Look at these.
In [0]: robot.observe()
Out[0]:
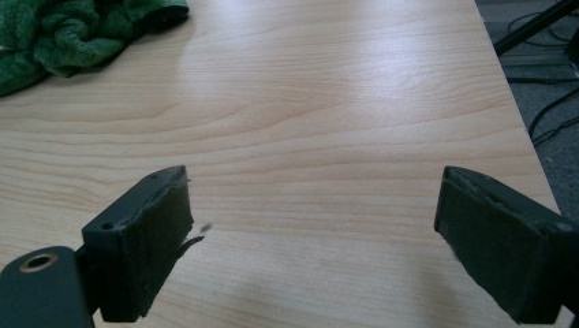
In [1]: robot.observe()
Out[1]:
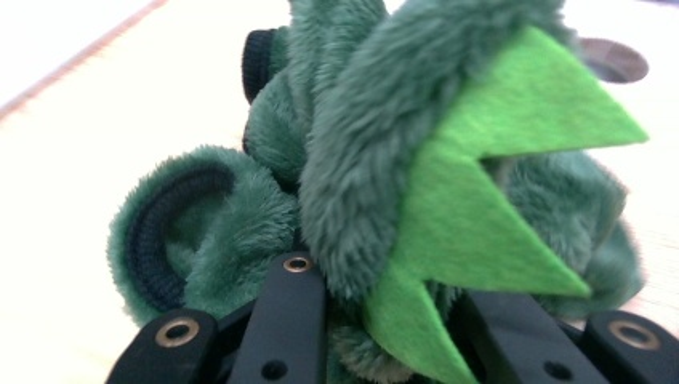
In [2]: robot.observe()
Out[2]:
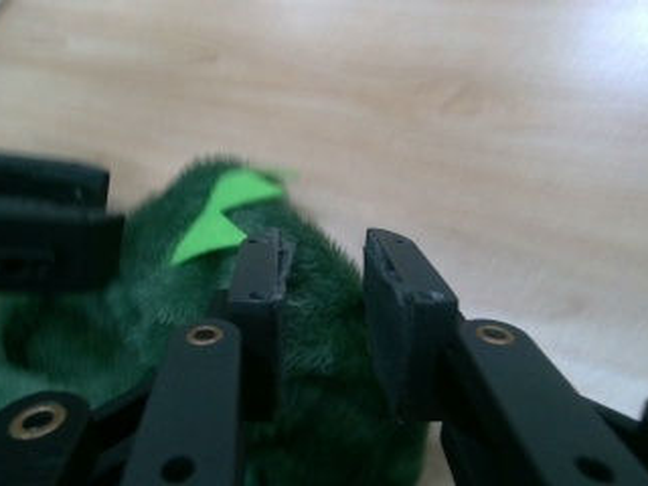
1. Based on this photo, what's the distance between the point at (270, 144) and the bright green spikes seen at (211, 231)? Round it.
8 cm.
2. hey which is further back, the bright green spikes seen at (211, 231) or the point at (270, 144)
The point at (270, 144).
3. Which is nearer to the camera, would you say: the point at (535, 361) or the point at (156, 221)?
The point at (535, 361).
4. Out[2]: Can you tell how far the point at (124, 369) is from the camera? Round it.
11 cm.
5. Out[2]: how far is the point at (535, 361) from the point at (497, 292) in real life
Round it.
6 cm.
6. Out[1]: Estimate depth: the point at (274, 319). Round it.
6 cm.
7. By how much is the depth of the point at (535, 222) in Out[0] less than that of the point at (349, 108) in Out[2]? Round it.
10 cm.
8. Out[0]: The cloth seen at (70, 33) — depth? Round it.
23 cm.
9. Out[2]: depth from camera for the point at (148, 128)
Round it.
18 cm.
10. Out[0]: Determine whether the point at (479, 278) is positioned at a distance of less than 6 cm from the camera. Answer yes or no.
No.
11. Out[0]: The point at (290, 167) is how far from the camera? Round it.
15 cm.
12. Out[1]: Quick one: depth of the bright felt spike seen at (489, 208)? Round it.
5 cm.
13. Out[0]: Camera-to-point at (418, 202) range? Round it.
12 cm.
